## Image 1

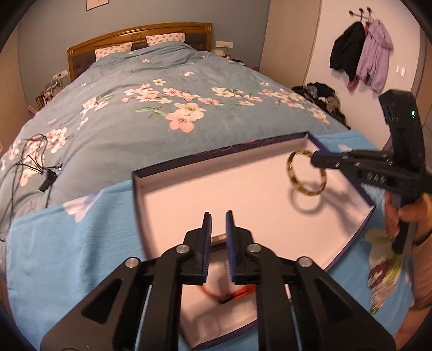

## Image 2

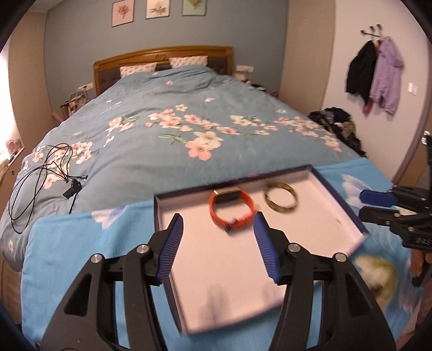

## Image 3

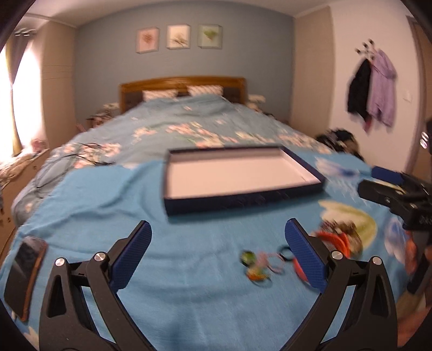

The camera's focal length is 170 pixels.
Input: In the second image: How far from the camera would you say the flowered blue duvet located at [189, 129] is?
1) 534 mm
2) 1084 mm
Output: 1) 534 mm
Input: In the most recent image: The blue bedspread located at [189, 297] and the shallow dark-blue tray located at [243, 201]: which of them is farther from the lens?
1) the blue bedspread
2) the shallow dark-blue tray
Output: 2) the shallow dark-blue tray
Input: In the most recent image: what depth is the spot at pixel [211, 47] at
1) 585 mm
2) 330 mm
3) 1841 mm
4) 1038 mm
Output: 3) 1841 mm
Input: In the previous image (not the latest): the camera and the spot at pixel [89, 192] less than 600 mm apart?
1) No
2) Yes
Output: 2) Yes
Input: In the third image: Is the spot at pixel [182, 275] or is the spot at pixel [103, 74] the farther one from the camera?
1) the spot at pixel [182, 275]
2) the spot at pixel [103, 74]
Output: 2) the spot at pixel [103, 74]
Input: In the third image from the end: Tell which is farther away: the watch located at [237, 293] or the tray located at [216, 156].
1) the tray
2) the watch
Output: 1) the tray
